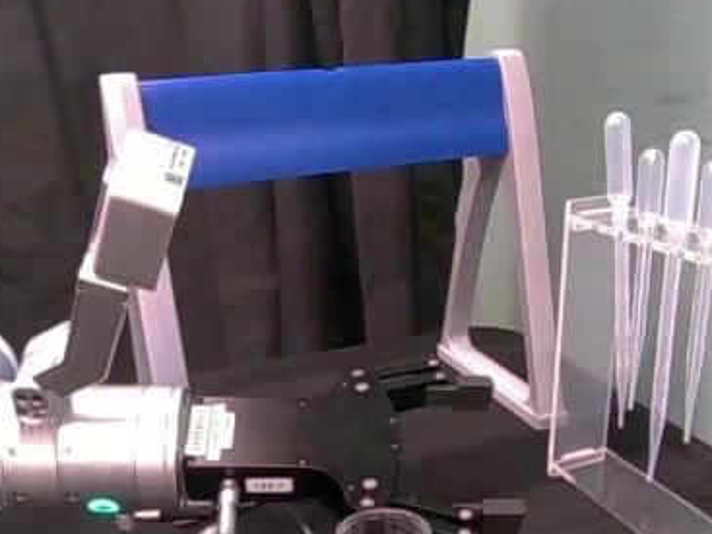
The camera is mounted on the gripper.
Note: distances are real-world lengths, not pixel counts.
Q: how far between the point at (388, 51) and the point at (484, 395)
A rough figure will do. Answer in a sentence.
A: The distance separating the point at (388, 51) and the point at (484, 395) is roughly 55 cm.
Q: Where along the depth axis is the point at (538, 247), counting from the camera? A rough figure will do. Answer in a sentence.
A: The distance between the lens and the point at (538, 247) is 58 cm.
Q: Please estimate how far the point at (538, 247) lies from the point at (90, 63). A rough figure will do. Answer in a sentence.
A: The Euclidean distance from the point at (538, 247) to the point at (90, 63) measures 76 cm.
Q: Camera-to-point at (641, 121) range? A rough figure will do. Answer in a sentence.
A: The camera sees the point at (641, 121) at a depth of 100 cm.
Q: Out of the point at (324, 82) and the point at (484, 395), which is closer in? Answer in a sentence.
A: Of the point at (484, 395) and the point at (324, 82), the one nearer the lens is the point at (484, 395).
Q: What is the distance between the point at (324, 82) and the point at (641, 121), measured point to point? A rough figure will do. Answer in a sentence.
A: The point at (324, 82) and the point at (641, 121) are 61 cm apart.
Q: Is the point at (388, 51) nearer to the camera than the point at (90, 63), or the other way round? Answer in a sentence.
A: Weighing the point at (90, 63) against the point at (388, 51) for camera distance, the nearer is the point at (388, 51).
